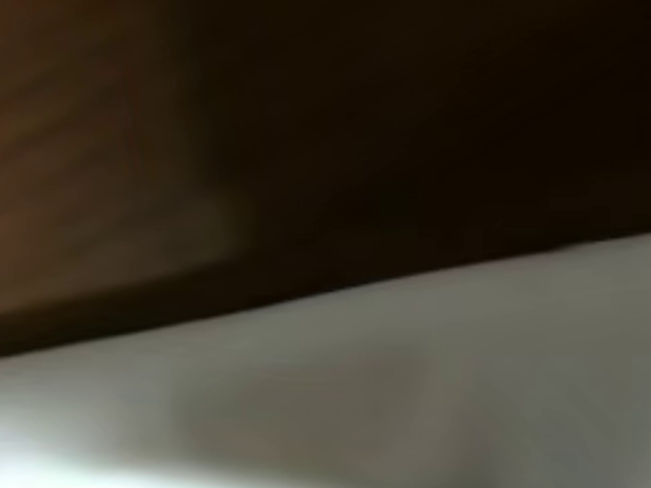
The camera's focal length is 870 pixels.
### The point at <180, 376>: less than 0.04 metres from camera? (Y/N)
N

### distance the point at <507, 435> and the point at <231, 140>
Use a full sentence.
Going straight from the point at <507, 435> to the point at <231, 140> covers 0.037 metres.

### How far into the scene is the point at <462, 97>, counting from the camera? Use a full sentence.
Measured from the camera, the point at <462, 97> is 0.071 metres away.

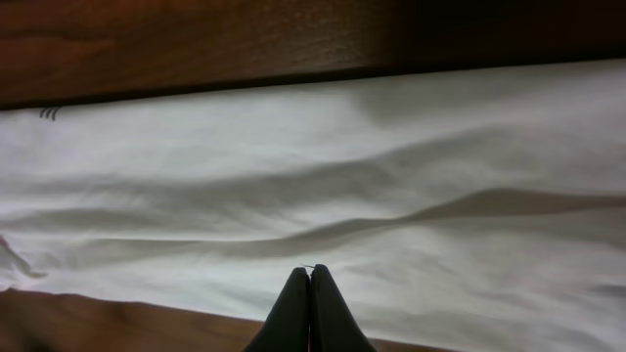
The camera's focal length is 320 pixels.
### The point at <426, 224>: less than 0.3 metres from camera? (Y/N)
Y

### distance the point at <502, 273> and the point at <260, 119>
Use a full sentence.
Going straight from the point at <502, 273> to the point at <260, 119> covers 0.132 metres.

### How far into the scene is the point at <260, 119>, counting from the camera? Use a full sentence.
Measured from the camera, the point at <260, 119> is 0.142 metres away.

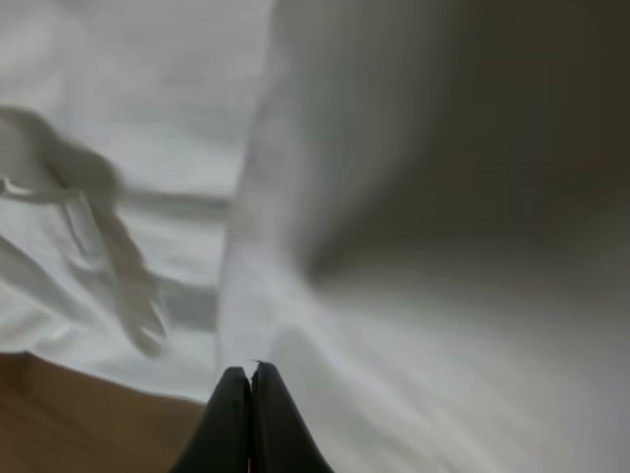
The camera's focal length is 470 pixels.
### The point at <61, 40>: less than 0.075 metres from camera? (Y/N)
N

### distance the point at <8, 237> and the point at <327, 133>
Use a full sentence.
Going straight from the point at <8, 237> to the point at <327, 133> covers 0.121 metres.

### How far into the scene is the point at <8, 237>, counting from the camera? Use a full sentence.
Measured from the camera, the point at <8, 237> is 0.157 metres away.

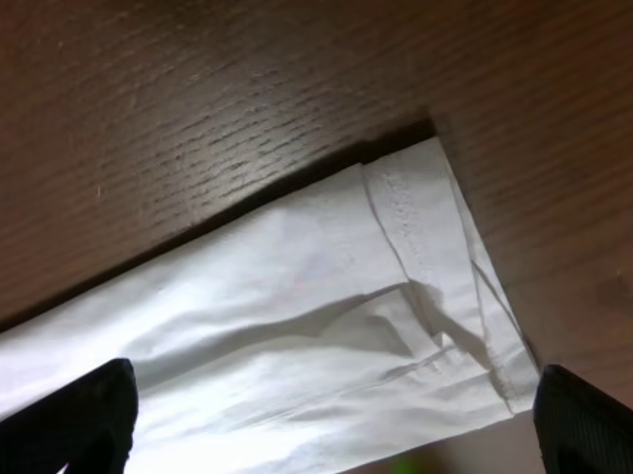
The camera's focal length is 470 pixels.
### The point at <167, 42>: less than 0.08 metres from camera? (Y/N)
N

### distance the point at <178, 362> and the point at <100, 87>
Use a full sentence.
Going straight from the point at <178, 362> to the point at <100, 87> covers 0.123 metres.

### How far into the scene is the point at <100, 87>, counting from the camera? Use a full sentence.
Measured from the camera, the point at <100, 87> is 0.140 metres away.

